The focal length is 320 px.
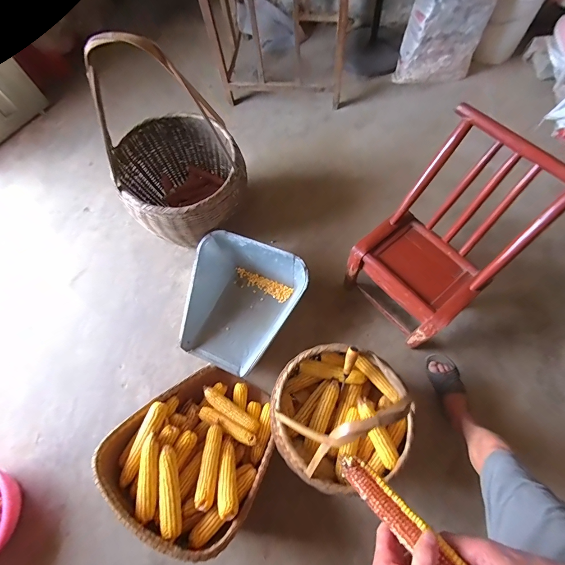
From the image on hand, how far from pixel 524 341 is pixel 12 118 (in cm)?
265.5

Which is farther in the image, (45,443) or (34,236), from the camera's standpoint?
(34,236)

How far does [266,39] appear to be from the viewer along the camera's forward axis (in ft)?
5.94

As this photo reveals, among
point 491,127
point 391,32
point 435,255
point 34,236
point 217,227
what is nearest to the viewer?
point 491,127

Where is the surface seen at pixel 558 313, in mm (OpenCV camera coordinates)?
(1081, 124, 1225)

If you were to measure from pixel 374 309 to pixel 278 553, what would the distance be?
89.0cm

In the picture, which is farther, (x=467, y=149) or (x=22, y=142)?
(x=22, y=142)

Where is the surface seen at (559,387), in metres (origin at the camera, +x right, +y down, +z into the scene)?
(1.011, 0.385, 1.135)

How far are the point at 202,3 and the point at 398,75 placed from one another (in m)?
1.05

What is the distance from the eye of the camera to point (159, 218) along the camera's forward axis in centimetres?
110.1

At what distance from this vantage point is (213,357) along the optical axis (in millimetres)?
1166

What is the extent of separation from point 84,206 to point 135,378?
0.89m

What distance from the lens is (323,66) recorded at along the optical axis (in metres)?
1.74

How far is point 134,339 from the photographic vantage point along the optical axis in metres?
1.31

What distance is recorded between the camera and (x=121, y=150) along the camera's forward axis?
50.05 inches

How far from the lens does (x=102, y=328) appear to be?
135.0 cm

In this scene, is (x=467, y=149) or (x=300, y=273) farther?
(x=467, y=149)

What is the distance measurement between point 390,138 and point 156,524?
186.0cm

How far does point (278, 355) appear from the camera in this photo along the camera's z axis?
4.000ft

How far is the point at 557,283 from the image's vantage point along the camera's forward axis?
4.199 ft

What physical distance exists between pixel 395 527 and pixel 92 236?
1.62 m

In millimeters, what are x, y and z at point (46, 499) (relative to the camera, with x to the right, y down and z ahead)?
(-767, 707, 1041)

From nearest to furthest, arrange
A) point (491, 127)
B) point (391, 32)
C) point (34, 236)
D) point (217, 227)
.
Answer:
point (491, 127) < point (217, 227) < point (34, 236) < point (391, 32)
